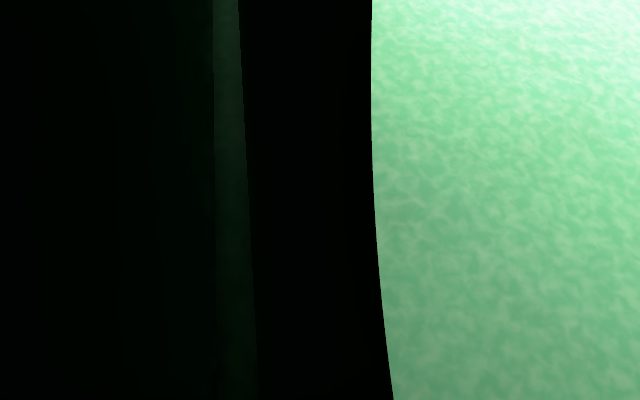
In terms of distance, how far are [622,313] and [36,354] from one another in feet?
5.291

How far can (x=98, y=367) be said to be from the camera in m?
0.323

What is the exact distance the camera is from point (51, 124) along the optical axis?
0.266m

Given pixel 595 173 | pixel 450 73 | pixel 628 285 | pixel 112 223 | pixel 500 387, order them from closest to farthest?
1. pixel 112 223
2. pixel 500 387
3. pixel 628 285
4. pixel 595 173
5. pixel 450 73

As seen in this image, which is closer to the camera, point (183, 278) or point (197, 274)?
point (183, 278)

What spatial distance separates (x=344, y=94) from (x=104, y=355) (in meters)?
0.358

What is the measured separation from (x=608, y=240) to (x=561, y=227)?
0.475 feet

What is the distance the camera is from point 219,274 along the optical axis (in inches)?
57.17

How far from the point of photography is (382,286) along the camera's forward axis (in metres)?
1.474

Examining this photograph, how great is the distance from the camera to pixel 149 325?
489 mm

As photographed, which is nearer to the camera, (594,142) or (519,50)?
(594,142)

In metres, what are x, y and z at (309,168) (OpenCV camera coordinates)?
(-0.001, -0.002, 0.040)

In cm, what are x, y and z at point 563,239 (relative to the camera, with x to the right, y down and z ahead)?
(74.3, 12.1, 161.4)

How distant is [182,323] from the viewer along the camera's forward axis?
0.716 m

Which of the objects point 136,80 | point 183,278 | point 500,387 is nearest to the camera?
point 136,80

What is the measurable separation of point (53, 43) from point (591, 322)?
1.547m

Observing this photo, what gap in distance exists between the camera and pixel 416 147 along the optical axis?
177.1 cm

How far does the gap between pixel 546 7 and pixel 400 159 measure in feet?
3.729

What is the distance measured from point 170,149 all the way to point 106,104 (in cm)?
31.6

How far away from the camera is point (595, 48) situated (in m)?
2.151

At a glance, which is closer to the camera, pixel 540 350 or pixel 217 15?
pixel 540 350

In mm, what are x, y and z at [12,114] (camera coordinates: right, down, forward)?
(-129, -36, 221)

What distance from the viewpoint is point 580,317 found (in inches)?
57.96
